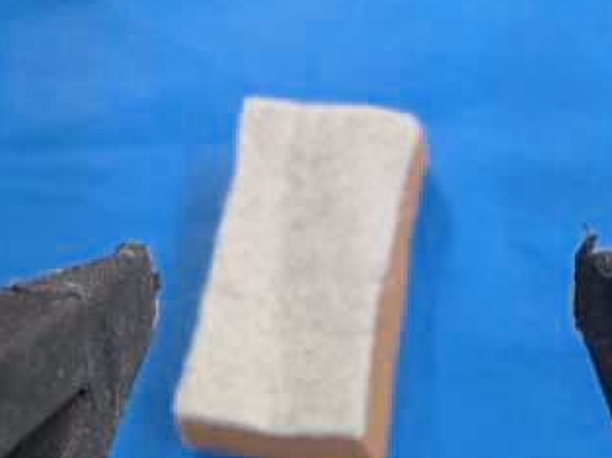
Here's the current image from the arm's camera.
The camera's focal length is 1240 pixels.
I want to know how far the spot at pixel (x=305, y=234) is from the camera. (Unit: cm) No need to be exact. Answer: Estimated at 35 cm.
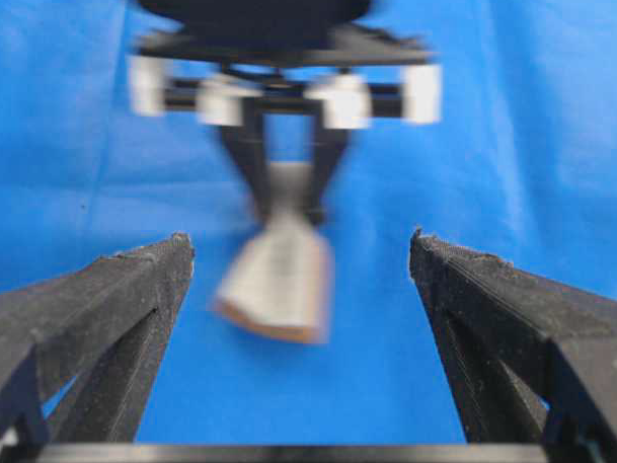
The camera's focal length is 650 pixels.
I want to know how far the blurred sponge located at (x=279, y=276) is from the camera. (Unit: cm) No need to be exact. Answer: Estimated at 34 cm.
